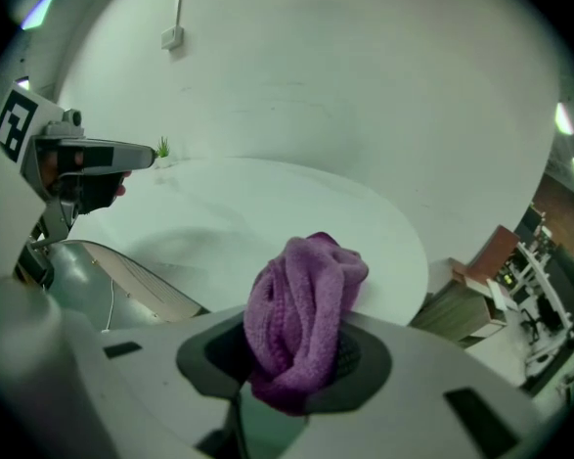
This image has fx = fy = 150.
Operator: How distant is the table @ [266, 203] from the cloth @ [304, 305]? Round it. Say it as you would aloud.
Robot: twenty-two centimetres
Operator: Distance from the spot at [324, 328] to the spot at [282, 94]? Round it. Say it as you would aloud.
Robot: fifty-nine centimetres
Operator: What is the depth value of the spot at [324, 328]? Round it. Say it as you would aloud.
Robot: seven centimetres
